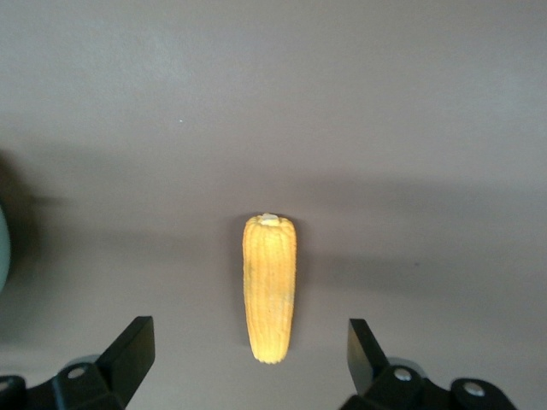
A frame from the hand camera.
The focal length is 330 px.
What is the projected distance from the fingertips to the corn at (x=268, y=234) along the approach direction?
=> 13.6 cm
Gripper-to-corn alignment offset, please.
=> 0.6 cm right, 1.9 cm up
